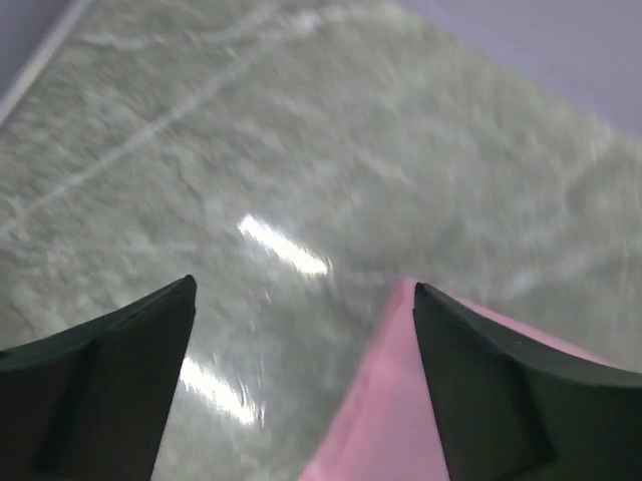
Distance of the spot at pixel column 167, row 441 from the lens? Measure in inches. 9.6 in.
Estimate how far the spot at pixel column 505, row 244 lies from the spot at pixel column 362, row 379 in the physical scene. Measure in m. 0.123 m.
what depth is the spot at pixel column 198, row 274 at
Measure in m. 0.253 m.
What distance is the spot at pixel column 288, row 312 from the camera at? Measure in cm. 24.8 cm.
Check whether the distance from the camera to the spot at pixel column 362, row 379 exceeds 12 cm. Yes.
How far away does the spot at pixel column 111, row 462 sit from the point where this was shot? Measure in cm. 9.1 cm.
